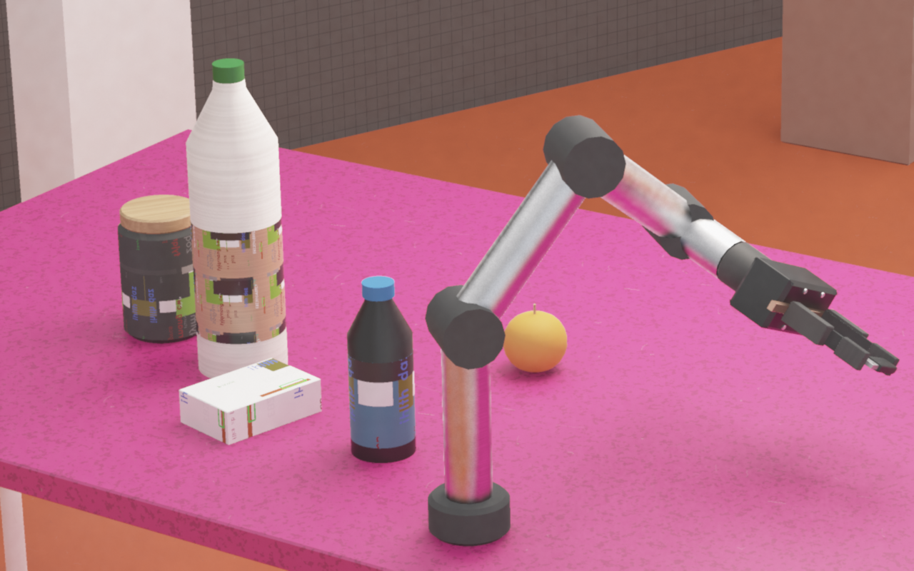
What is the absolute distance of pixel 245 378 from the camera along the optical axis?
9.866 feet

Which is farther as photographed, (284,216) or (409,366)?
(284,216)

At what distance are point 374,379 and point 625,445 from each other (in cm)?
24.4

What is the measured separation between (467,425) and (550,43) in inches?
142.40

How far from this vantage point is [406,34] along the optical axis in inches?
238.96

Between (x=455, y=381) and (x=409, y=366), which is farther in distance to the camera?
(x=409, y=366)

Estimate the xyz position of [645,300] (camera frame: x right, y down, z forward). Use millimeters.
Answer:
(194, 16, 3263)

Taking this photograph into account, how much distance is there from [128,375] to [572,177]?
25.65 inches

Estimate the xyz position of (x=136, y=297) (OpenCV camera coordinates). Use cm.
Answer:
(-32.0, 1.2, 316.7)

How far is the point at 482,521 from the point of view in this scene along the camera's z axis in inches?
107.37

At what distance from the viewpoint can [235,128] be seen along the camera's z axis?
300.6 centimetres

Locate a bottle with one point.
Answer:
(235, 229)

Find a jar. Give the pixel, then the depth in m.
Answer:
[157, 269], 3.149 m

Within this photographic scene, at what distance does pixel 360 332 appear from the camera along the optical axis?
286.7cm

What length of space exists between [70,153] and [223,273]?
159.5 centimetres

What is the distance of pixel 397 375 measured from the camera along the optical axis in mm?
2876

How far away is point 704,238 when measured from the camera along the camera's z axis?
2.91 metres

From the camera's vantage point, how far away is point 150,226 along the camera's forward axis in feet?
10.29

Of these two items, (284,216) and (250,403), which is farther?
(284,216)
